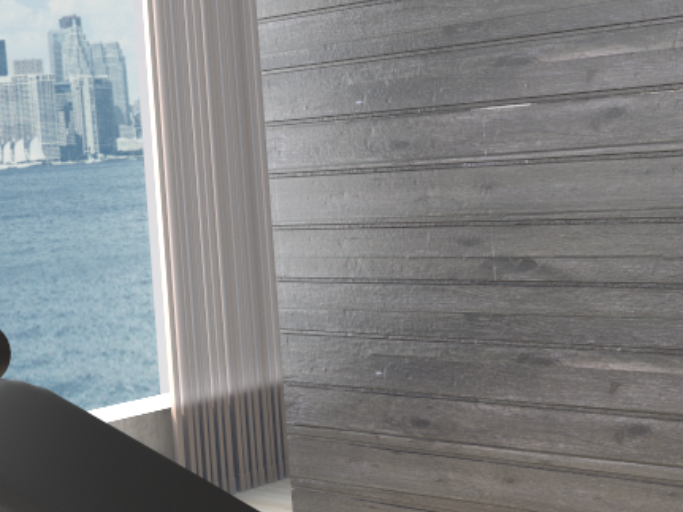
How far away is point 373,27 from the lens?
3156mm

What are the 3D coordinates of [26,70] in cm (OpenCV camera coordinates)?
(-725, -424, 3169)

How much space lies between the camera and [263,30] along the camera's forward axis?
338 cm

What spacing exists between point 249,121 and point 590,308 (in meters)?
1.46

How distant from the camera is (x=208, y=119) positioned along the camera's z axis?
3.89m

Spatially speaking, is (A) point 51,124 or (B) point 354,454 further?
(A) point 51,124

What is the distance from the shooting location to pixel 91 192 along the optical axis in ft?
106

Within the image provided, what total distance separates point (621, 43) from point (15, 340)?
30340 millimetres

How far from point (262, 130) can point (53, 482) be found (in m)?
2.65

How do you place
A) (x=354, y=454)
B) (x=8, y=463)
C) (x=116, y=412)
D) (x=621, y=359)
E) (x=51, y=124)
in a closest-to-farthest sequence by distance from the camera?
(x=8, y=463) < (x=621, y=359) < (x=354, y=454) < (x=116, y=412) < (x=51, y=124)

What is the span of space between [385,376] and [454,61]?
2.42 ft

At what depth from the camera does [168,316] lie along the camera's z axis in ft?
12.5

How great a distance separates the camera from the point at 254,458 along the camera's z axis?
4.03 meters

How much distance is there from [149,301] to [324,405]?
29.9 m

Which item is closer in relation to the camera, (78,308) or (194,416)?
(194,416)

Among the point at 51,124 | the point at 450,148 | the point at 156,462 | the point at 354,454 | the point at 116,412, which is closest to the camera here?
the point at 156,462

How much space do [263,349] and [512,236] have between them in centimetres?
127

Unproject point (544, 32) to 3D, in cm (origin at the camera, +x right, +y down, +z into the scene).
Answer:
(41, -45, 287)

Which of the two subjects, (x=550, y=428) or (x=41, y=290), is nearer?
(x=550, y=428)

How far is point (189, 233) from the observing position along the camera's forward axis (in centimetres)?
385

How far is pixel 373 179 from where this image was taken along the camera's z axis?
10.5ft

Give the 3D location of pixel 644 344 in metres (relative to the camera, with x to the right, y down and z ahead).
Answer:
(0.58, 0.17, 2.80)

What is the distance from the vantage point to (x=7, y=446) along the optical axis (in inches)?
59.5
